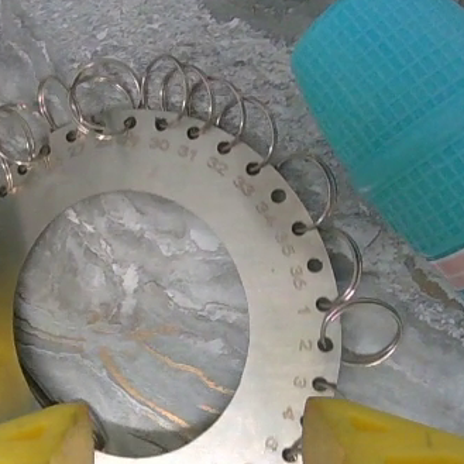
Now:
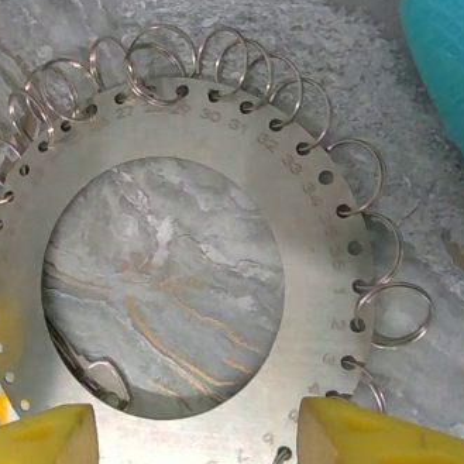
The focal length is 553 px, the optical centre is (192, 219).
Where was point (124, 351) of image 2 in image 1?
[103, 403]
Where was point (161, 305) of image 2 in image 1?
[134, 354]
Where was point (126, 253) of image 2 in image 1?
[95, 304]
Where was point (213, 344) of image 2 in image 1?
[189, 391]
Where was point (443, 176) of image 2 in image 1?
hidden
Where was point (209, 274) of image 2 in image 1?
[178, 319]
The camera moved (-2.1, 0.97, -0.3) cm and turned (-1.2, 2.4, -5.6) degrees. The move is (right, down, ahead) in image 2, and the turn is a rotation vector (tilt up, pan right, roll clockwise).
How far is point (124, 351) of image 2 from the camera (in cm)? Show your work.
In image 1: (103, 403)
Lens distortion: small
With the camera's turn undone = (103, 403) rotated by (1.2, -2.4, 5.6) degrees = (63, 381)
Parallax in x = 63 - 124 = -61 px
Pixels from centre = 63 - 192 = -129 px
Depth = (focal length × move right - pixels from centre × move ahead) / parallax = (553 × (-2.1) - (-129) × (-0.3)) / (-61) = (-1161.3 - 38.7) / (-61) = -1200 / (-61) = 19.7 cm
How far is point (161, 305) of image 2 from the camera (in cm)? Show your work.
In image 1: (134, 354)
Lens distortion: small
With the camera's turn undone = (134, 354) rotated by (1.2, -2.4, 5.6) degrees = (98, 335)
Parallax in x = 98 - 161 = -63 px
Pixels from centre = 98 - 192 = -94 px
Depth = (focal length × move right - pixels from centre × move ahead) / parallax = (553 × (-2.1) - (-94) × (-0.3)) / (-63) = (-1161.3 - 28.2) / (-63) = -1189.5 / (-63) = 18.9 cm
